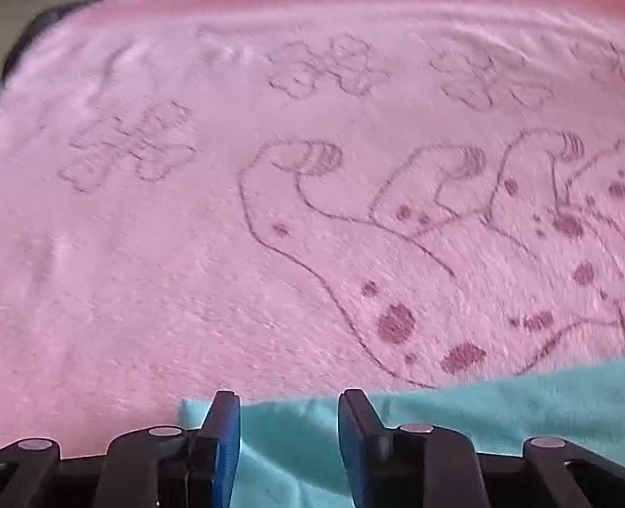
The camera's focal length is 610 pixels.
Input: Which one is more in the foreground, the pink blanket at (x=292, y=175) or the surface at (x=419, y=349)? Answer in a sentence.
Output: Of the pink blanket at (x=292, y=175) and the surface at (x=419, y=349), the camera is closer to the surface at (x=419, y=349).
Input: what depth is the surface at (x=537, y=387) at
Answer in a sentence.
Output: The surface at (x=537, y=387) has a depth from the camera of 7.5 inches.
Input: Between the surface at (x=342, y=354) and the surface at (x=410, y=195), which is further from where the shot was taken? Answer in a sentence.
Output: Seen from the camera, of the surface at (x=410, y=195) and the surface at (x=342, y=354) the further one is the surface at (x=410, y=195).
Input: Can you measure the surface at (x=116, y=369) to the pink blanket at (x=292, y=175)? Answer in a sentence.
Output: The straight-line distance between the surface at (x=116, y=369) and the pink blanket at (x=292, y=175) is 4.7 inches.
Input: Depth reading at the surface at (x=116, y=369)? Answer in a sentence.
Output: The z-distance from the camera to the surface at (x=116, y=369) is 8.2 inches.
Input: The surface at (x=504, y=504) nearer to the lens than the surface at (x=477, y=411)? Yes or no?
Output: Yes
